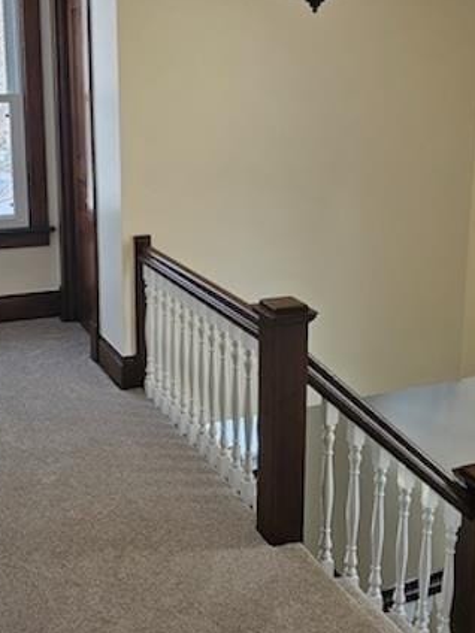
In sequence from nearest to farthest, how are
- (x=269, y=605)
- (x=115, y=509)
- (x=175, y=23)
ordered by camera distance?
(x=269, y=605) → (x=115, y=509) → (x=175, y=23)

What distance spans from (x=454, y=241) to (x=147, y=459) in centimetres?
259

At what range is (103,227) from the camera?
14.4 ft

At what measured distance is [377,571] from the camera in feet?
10.2

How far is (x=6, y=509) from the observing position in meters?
3.18

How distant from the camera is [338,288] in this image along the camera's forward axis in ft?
16.0

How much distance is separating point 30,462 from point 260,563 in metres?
1.17

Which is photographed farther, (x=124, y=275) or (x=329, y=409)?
(x=124, y=275)

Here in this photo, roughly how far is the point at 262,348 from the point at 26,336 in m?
2.57

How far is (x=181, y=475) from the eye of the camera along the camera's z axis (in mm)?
3488

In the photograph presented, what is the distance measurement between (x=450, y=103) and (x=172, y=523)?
3.06m

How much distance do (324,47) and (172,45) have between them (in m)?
0.90

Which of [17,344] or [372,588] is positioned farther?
[17,344]

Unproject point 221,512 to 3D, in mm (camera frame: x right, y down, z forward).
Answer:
(-64, 742, 3226)

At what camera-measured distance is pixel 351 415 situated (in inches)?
112

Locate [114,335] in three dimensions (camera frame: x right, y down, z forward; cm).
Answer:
(-66, 10, 442)

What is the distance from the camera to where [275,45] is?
4.26 metres

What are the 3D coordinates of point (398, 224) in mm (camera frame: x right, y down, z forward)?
(952, -553, 4956)

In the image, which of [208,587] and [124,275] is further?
[124,275]

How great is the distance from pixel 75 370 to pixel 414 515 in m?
2.05

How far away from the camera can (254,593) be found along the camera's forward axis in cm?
275

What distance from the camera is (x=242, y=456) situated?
3.38m

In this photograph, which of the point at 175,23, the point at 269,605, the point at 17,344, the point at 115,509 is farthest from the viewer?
the point at 17,344
